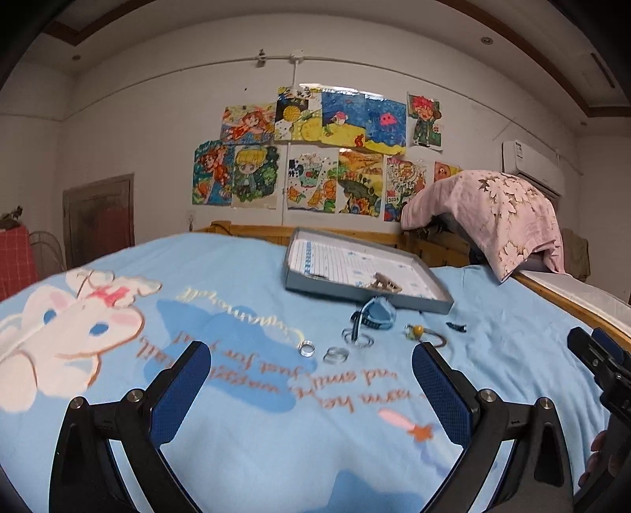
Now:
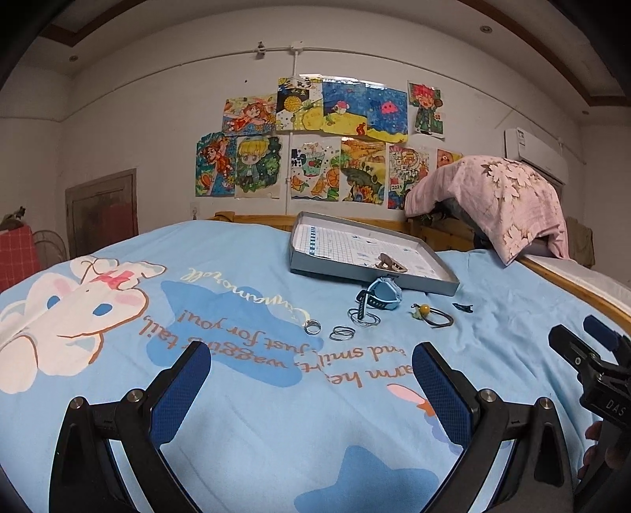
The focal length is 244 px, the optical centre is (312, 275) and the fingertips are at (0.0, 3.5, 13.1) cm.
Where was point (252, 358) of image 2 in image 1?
[247, 383]
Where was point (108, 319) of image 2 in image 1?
[105, 340]
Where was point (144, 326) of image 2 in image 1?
[141, 348]
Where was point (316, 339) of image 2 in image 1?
[310, 362]
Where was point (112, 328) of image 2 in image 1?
[109, 349]
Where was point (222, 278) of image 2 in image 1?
[217, 298]
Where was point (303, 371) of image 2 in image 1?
[297, 397]
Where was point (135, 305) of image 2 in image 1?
[131, 325]
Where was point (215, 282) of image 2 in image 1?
[211, 303]
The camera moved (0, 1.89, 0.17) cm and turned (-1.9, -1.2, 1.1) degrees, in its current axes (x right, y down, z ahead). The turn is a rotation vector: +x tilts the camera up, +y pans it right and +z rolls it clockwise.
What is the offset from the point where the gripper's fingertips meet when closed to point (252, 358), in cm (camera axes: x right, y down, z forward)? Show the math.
Same point in image 1: (247, 383)
Lens distortion: too large to triangulate
Estimated depth ~ 21.0 cm
Right of the camera ~ -5.5 cm
Down from the camera ~ 7.7 cm
Offset = (right, down, depth) - fingertips = (-5.5, 7.7, 21.0) - (0.0, 3.5, 13.1) = (-5.5, 4.2, 7.9) cm
Would closing now pinch that exact spot? no
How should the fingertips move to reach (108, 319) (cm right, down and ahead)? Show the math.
Same point in image 1: (105, 340)
Lens distortion: too large to triangulate
Estimated depth ~ 17.9 cm
Right of the camera ~ -20.7 cm
Down from the camera ~ 4.5 cm
Offset = (right, down, depth) - fingertips = (-20.7, 4.5, 17.9) - (0.0, 3.5, 13.1) = (-20.7, 1.0, 4.8) cm
Would closing now pinch that exact spot? no
